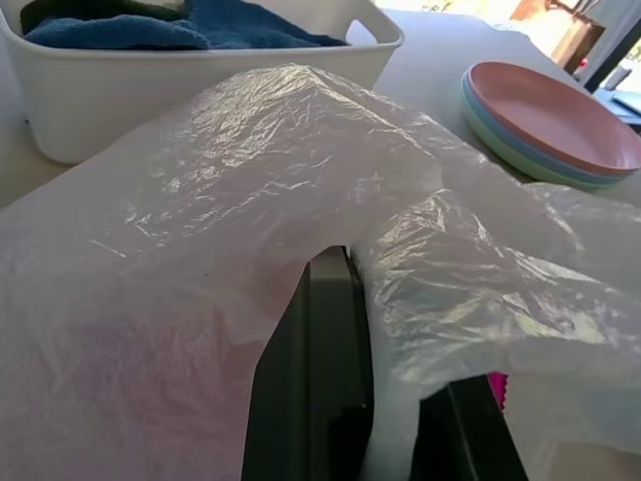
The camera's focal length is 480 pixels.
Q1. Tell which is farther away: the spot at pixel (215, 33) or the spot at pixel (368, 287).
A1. That would be the spot at pixel (215, 33).

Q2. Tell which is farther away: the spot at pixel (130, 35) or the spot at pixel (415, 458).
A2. That would be the spot at pixel (130, 35).

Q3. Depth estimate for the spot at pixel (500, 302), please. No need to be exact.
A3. 7cm or so.

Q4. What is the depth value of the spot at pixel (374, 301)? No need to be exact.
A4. I'd estimate 7cm.

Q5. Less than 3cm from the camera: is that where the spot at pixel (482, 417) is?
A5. Nope.

